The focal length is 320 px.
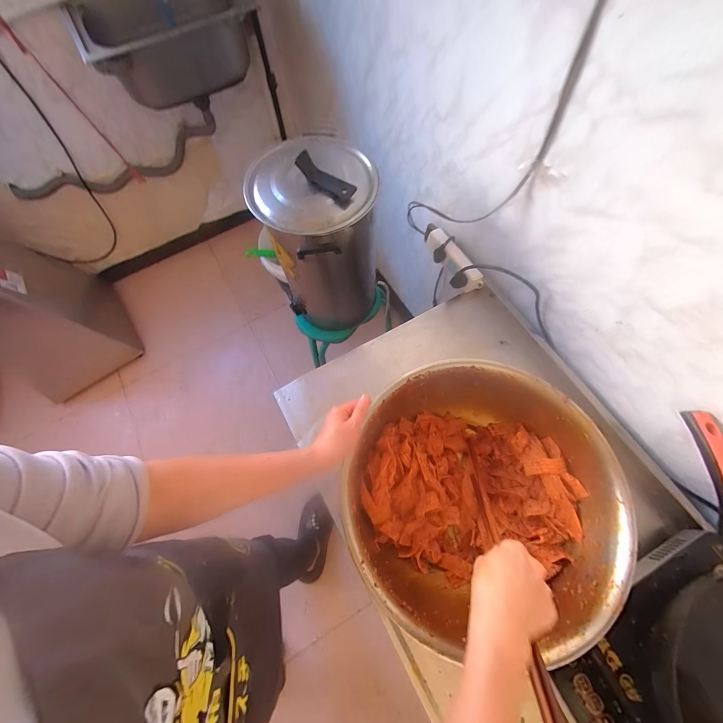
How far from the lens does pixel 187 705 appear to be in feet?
0.806

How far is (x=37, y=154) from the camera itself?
104.0 cm

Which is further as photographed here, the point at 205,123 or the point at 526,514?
the point at 205,123

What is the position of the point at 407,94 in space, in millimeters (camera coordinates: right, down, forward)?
(95, -551, 653)

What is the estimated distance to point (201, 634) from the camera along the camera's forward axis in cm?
28.3

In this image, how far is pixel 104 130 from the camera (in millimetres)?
1064

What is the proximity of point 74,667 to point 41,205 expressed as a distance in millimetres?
1569

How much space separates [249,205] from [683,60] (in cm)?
57.9

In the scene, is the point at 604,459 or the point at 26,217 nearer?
the point at 604,459

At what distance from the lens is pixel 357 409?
0.464 meters

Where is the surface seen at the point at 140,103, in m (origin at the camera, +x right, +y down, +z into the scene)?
(-0.661, -0.772, 0.946)

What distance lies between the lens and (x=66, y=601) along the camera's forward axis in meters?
0.175

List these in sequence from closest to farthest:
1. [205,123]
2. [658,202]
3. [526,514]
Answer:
[658,202] → [526,514] → [205,123]

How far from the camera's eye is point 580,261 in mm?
510

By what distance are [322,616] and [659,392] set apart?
3.634ft

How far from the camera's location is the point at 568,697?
0.424m

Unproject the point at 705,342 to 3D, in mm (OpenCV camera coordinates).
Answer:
(447, -25, 411)

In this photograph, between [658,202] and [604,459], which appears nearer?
[658,202]

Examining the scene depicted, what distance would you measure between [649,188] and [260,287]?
131.7 centimetres

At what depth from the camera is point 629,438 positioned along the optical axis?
1.968 feet

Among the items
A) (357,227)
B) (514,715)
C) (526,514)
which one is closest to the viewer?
(514,715)

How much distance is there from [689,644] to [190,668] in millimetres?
1129

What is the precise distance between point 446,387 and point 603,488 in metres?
0.261
